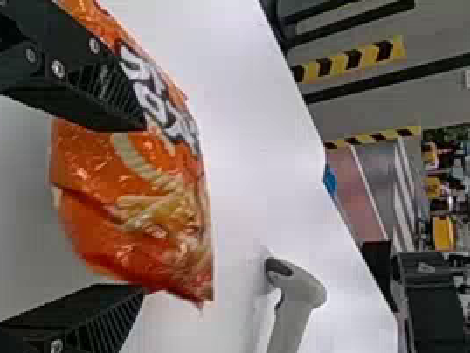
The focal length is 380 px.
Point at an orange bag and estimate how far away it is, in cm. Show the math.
Position in the image: (131, 200)
Edge pixels: (51, 157), (198, 149)
Apparent span = sqrt((198 - 51)**2 + (157 - 149)**2) = 147 px
Real span ~ 9.4 cm
Depth = focal length * real span / apparent span = 380 * 9.4 / 147 = 24.3 cm
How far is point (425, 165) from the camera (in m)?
8.900
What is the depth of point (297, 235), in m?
0.654
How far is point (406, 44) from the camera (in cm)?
223.0
